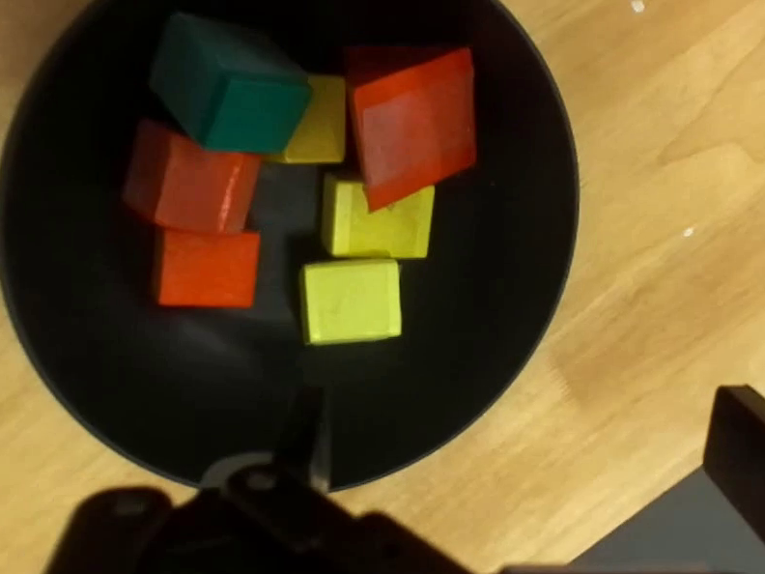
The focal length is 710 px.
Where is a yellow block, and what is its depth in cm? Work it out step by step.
Pixel: (384, 233)
Endpoints: (322, 214), (430, 227)
Apparent size = √((430 - 322)² + (227 - 214)²) = 109 px
Actual size ≈ 3.9 cm
Depth = focal length × actual size / apparent size = 710 × 3.9 / 109 = 25.4 cm
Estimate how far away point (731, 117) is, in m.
0.313
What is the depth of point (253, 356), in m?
0.268
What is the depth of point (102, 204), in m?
0.226
